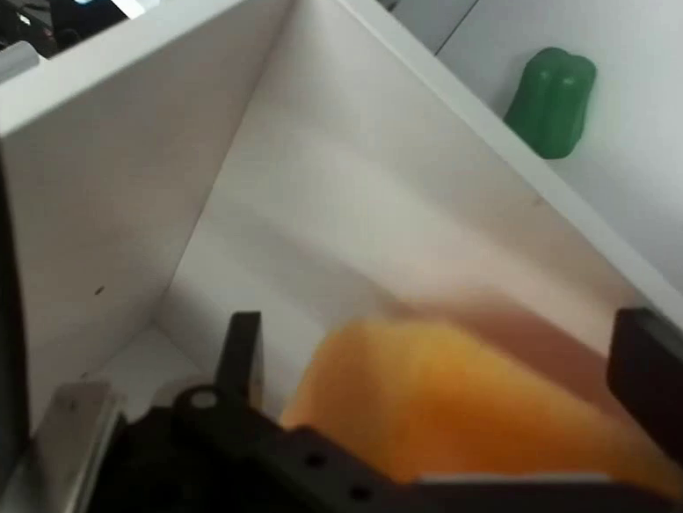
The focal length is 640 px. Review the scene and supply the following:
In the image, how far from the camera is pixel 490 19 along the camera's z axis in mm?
405

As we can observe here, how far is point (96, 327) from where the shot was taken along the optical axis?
276 mm

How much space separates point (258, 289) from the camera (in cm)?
28.1

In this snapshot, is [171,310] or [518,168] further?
[171,310]

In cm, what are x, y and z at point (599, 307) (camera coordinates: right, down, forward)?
(6.5, 1.3, 16.4)

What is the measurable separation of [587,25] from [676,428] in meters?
0.298

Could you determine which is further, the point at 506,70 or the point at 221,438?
the point at 506,70

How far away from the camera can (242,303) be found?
0.300 metres

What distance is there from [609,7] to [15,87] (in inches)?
13.32

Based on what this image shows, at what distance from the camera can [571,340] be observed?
0.179 metres

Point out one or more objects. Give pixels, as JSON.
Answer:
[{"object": "cushion", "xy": [431, 399]}]

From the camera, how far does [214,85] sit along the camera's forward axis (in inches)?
6.74

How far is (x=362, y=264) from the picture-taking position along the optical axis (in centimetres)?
22.1

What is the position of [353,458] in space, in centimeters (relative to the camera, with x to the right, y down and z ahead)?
(0.2, 2.9, 9.3)

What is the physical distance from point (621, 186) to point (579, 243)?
0.946 feet

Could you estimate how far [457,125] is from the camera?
6.25 inches

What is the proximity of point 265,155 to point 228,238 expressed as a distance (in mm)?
62

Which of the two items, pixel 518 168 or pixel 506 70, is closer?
pixel 518 168
